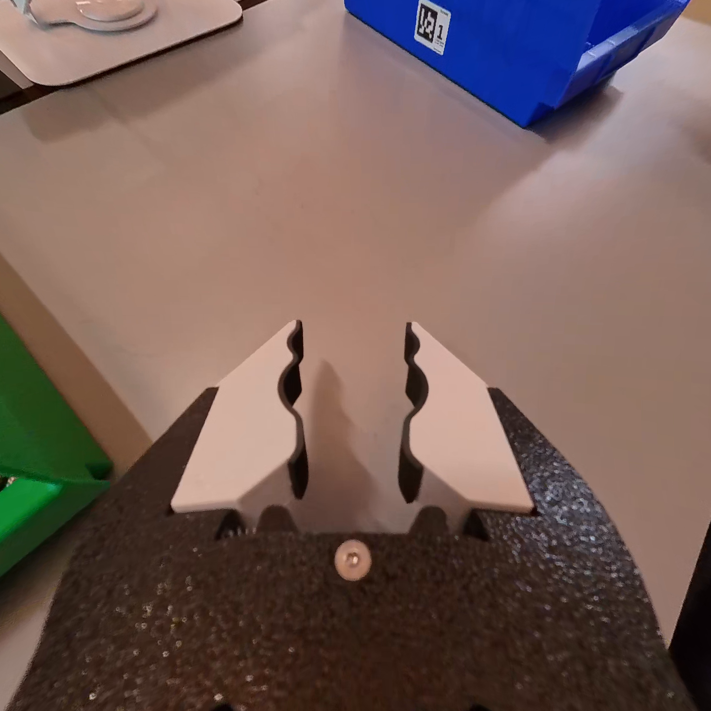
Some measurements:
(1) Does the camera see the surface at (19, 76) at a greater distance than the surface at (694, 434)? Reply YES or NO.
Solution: YES.
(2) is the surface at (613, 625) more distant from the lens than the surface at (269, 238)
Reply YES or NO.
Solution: NO.
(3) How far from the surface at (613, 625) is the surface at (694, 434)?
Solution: 8.7 in.
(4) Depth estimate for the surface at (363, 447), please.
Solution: 6.8 in.
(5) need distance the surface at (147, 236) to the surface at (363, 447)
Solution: 8.5 in.
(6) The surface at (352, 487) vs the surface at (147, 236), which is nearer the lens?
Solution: The surface at (352, 487).
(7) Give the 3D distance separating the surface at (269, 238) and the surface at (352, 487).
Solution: 7.2 in.
